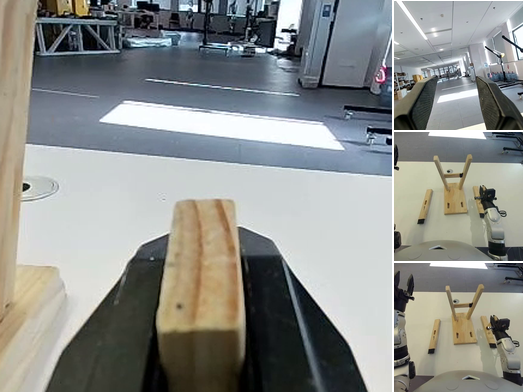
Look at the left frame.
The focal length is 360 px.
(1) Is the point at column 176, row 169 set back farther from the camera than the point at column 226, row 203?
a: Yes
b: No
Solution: a
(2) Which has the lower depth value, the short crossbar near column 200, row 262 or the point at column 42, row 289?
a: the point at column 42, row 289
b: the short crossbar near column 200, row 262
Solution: b
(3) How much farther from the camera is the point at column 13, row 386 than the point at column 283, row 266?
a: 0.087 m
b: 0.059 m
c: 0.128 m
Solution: a
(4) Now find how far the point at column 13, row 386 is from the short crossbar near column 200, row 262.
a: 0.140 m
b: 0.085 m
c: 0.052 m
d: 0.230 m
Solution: a
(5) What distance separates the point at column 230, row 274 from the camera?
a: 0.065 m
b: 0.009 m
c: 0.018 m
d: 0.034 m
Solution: a
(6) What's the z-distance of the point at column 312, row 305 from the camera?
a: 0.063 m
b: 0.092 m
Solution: a
